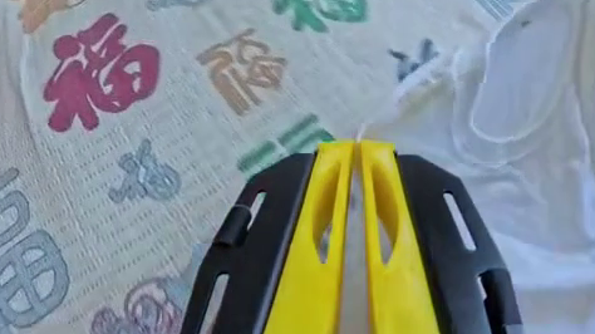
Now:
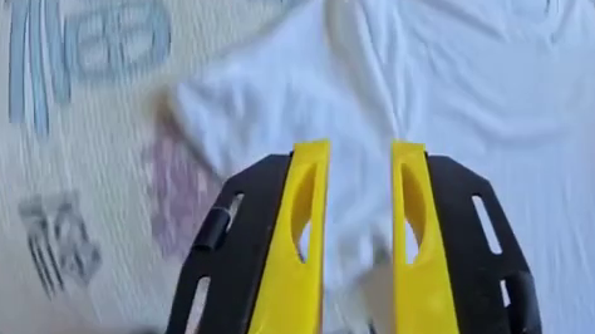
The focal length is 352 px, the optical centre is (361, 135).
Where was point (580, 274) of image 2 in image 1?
[584, 306]
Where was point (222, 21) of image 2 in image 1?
[102, 234]
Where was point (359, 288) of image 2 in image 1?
out of view
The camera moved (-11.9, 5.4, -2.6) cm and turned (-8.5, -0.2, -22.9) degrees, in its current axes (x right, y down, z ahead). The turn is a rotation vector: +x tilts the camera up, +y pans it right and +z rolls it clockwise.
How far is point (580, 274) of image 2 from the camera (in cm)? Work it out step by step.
Match in image 1: (584, 306)
Lens distortion: too large to triangulate
Depth by eye ~ 40.7 cm
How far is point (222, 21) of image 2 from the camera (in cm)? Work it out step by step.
Match in image 1: (102, 234)
Lens distortion: too large to triangulate
Depth by eye ~ 29.1 cm
